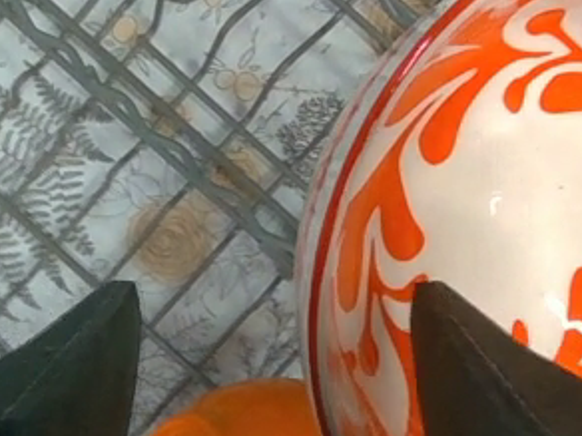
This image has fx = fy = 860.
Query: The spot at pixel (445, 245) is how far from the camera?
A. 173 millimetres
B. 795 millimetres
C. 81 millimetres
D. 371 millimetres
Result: A.
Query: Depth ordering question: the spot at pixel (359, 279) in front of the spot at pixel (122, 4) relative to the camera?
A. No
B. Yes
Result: B.
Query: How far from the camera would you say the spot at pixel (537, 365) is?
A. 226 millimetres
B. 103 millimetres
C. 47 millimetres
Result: B.
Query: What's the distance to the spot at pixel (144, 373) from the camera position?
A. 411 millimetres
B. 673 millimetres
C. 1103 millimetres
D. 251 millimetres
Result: A.
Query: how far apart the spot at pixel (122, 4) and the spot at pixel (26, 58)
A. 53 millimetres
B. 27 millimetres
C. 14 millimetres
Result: A.
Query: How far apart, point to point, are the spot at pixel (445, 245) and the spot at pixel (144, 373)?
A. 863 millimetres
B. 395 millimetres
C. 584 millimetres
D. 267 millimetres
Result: D.
